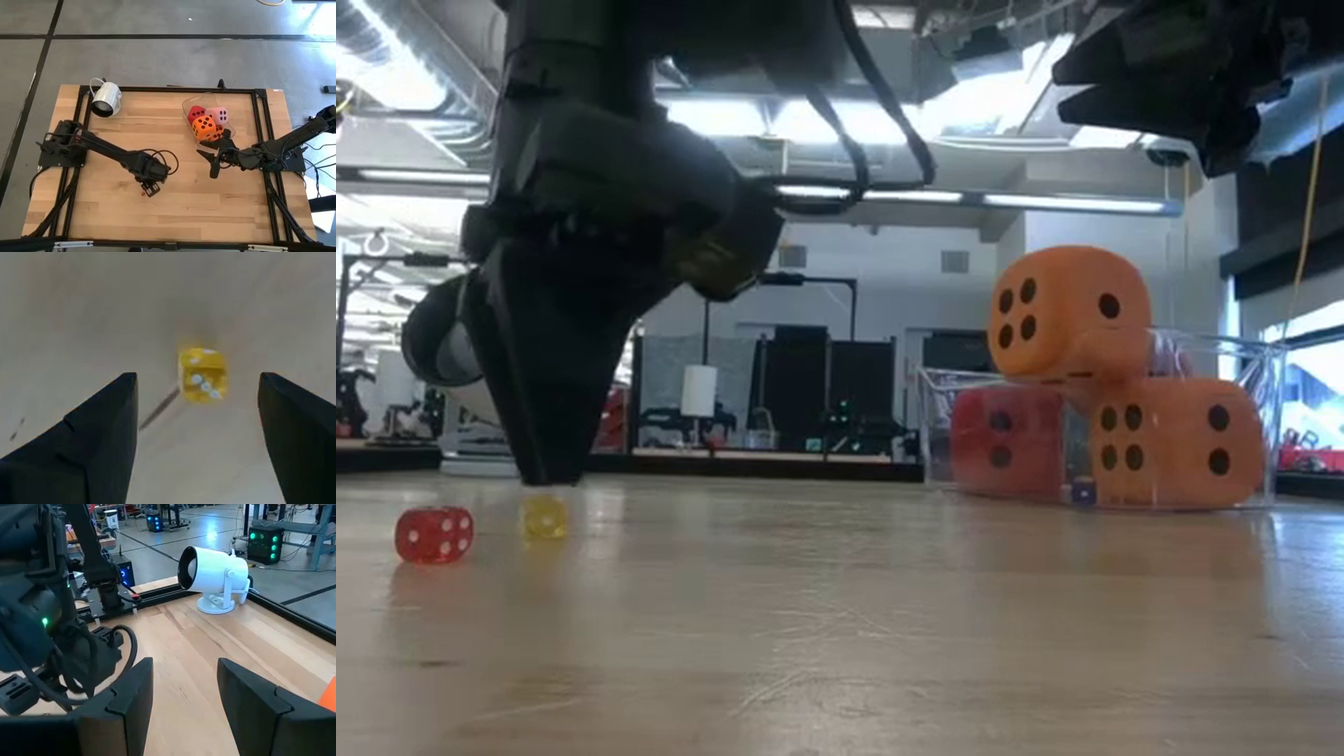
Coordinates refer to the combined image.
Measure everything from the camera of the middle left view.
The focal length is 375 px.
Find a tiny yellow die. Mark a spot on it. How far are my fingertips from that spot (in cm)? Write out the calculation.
Where the fingertips would meet: pixel (195, 388), depth ~ 11.0 cm
Tiny yellow die: pixel (200, 372), depth ~ 13.0 cm
Forward = object depth - fingertip depth = 13.0 - 11.0 = 2.0 cm
Right of the fingertips ~ 0.4 cm
Down from the fingertips ~ -0.2 cm
Distance = sqrt(forward**2 + right**2 + down**2) = sqrt(2.0**2 + 0.4**2 + (-0.2)**2) = 2.0 cm
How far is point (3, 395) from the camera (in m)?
0.149
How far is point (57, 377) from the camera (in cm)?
15.0
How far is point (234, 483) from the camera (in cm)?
17.2
